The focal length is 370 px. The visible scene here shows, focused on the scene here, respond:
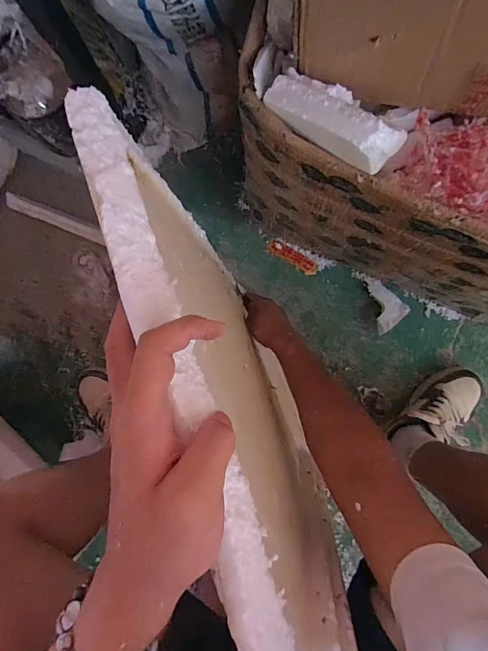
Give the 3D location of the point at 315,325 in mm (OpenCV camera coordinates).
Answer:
(154, 1, 793)

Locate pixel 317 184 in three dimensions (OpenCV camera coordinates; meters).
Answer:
(0.097, -0.184, 0.478)

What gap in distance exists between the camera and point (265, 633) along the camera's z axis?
0.20 meters

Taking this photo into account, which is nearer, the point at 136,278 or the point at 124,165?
the point at 136,278

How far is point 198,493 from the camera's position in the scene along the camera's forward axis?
180mm

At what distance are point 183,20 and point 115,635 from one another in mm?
664

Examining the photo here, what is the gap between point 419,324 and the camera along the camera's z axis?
77.2 cm

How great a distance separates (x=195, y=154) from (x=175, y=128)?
0.07m

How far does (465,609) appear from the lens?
0.25 metres

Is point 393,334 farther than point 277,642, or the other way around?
point 393,334

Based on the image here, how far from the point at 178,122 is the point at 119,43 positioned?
17.2cm

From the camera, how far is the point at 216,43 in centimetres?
58.2

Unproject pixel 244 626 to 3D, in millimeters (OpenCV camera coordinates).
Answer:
(0, 162, 197)

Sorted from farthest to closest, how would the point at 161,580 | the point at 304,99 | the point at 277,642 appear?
1. the point at 304,99
2. the point at 277,642
3. the point at 161,580

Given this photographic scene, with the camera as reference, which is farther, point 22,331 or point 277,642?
point 22,331

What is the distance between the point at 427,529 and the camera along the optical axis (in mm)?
328

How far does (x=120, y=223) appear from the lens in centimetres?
23.1

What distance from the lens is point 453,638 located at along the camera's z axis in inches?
9.18

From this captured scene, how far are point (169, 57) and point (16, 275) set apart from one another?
0.59m

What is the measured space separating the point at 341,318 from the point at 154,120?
0.59 metres

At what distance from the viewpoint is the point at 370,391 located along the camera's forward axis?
2.506ft

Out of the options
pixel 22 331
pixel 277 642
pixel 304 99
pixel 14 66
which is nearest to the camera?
pixel 277 642

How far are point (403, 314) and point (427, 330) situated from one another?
0.08m
